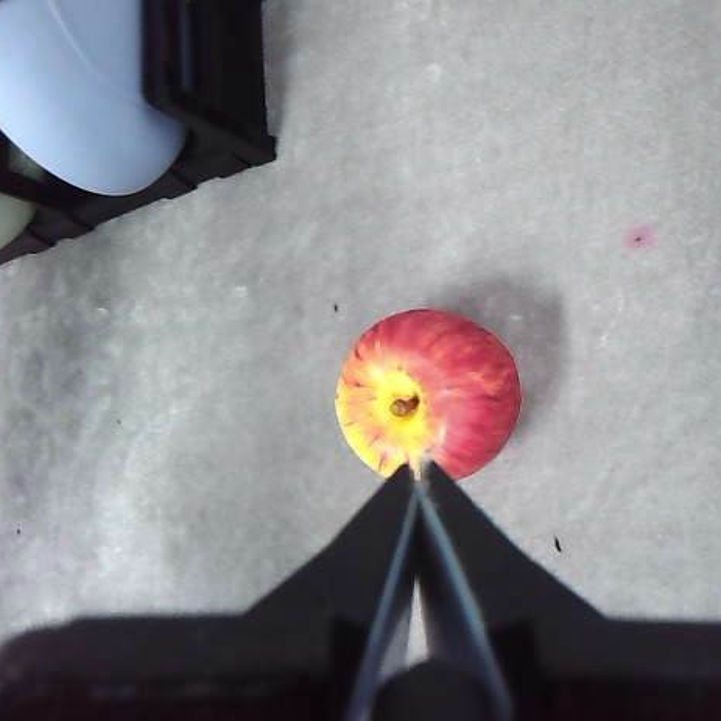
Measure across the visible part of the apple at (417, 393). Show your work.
Actual size ≈ 7.5 cm
Edges: (337, 393), (520, 393)
Size in the image = 520 − 337 = 183 px
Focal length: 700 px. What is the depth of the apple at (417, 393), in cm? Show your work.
Depth = focal length × actual size / size in the image = 700 × 7.5 / 183 = 28.7 cm
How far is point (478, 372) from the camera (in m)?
0.27
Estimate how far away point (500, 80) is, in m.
0.34
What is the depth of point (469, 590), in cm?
8.5
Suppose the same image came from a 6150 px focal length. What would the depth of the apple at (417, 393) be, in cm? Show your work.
Depth = focal length × actual size / size in the image = 6150 × 7.5 / 183 = 252.0 cm
